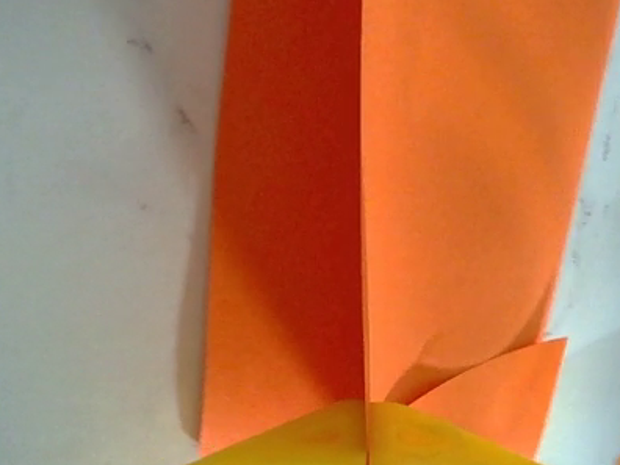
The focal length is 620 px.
Measured from the camera, point (301, 66) is 8.5 cm away.
The distance separating point (484, 364) and point (235, 28) is roughly 9.3 cm.
Of point (414, 266) and point (235, 28), the more distant from the viewpoint is point (414, 266).
The depth at point (484, 364) is 13.5 cm.
A straight line from point (456, 193) to point (301, 66) would be 4.3 cm long.
